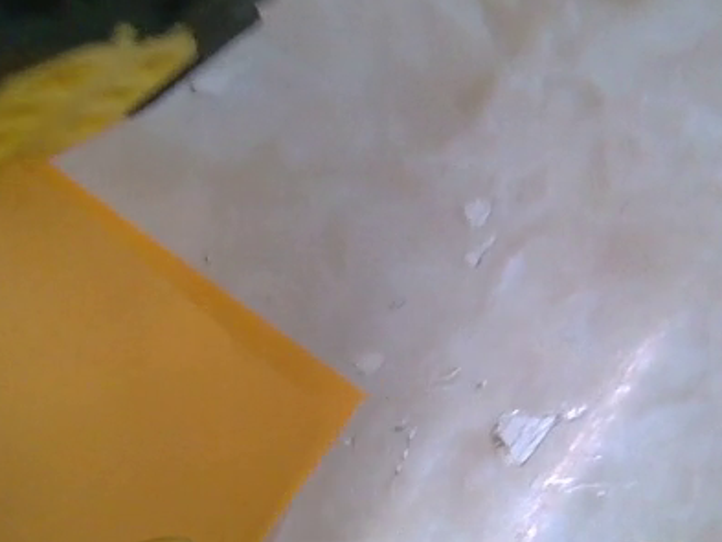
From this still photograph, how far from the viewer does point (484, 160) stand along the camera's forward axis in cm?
18.8

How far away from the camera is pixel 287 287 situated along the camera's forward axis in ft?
0.577

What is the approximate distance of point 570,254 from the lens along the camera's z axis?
18.7 cm

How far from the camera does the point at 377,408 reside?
17.3 centimetres

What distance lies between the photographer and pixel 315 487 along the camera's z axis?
0.168 m

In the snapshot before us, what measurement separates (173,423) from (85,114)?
0.231 ft

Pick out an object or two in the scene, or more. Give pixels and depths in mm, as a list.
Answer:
- sheet (43, 401): 164 mm

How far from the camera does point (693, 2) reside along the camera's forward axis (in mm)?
205

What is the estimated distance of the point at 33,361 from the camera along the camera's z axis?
165mm

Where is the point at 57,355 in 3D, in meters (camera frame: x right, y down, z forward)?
(-0.069, 0.019, 0.166)

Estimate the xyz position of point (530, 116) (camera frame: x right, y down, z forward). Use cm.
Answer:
(4.5, -4.1, 19.2)

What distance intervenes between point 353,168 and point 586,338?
7.4 cm

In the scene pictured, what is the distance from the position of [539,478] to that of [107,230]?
0.120m

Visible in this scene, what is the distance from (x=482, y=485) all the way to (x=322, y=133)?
9.6 cm

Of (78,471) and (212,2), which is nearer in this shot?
(212,2)

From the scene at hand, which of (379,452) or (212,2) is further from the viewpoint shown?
(379,452)

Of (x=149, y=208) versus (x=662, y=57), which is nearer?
(x=149, y=208)

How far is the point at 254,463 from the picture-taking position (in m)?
0.167
